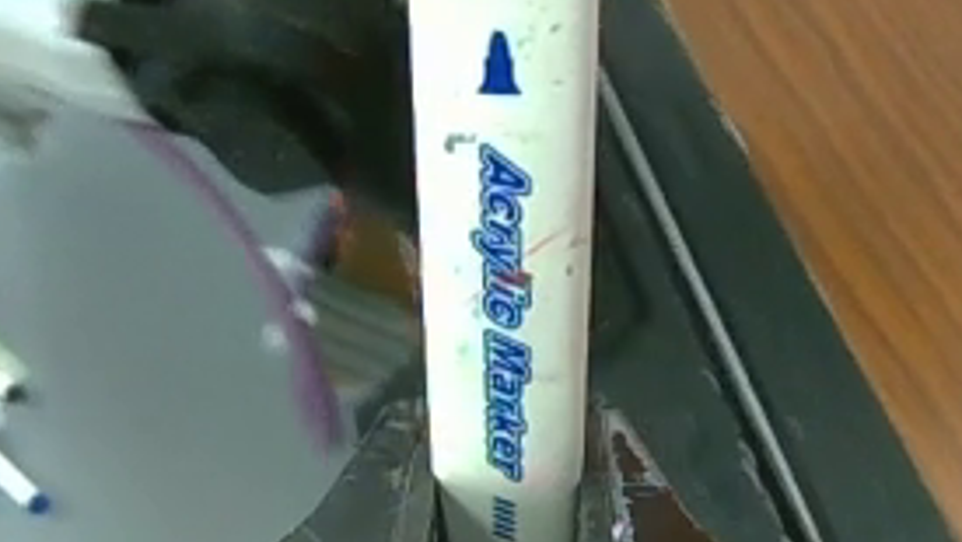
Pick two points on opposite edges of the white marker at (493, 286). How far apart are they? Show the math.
Physical size ≈ 1.3 cm
Edge pixels: (424, 290), (588, 281)
Size in the image = √((588 - 424)² + (290 - 281)²) = 164 px
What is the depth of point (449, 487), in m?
0.118
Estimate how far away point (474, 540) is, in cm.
12.1
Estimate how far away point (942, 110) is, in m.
0.367
